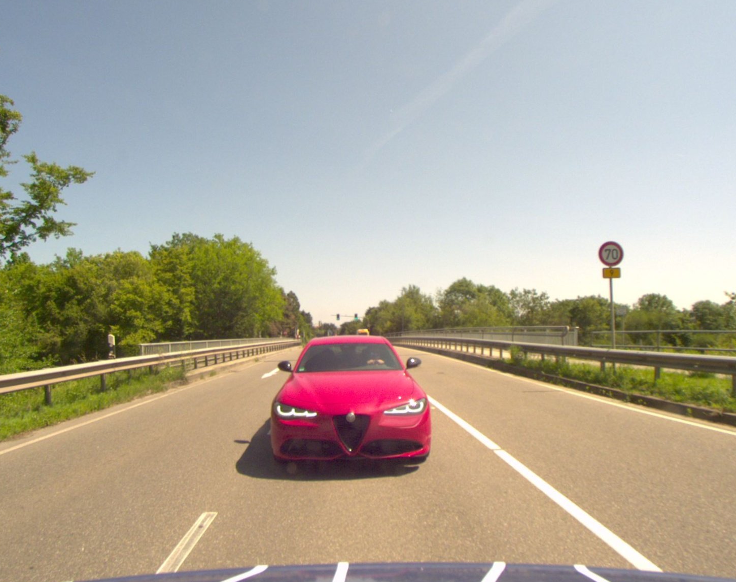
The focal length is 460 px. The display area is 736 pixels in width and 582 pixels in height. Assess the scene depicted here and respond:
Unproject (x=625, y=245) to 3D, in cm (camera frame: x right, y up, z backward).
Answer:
(591, 99, -1115)

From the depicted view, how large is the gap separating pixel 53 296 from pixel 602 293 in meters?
76.9

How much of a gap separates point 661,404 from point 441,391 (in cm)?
483

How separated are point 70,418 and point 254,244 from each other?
2341 inches

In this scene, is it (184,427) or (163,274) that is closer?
(184,427)

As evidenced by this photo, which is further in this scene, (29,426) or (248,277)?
(248,277)

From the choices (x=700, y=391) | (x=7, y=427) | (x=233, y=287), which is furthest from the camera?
(x=233, y=287)

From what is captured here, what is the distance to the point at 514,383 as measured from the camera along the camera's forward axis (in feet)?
44.0

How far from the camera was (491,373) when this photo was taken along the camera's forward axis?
632 inches

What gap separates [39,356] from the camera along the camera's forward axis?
39.0 ft

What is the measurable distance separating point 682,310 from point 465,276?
141 ft

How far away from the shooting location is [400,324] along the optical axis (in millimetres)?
75168

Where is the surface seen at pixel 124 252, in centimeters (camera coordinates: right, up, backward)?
(-3302, 497, -6106)

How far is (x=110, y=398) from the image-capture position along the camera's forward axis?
1035 centimetres

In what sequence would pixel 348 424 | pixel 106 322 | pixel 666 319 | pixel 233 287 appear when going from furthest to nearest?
pixel 666 319 → pixel 233 287 → pixel 106 322 → pixel 348 424

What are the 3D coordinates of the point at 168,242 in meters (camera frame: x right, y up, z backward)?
(-31.25, 7.35, -70.95)

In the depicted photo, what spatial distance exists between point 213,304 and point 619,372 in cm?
5745

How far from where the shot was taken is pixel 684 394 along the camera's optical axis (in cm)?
901

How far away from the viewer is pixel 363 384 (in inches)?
228

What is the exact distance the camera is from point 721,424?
6.98 metres

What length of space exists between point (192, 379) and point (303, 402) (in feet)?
34.1

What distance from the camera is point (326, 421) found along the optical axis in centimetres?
459

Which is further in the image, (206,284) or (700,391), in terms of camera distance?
(206,284)
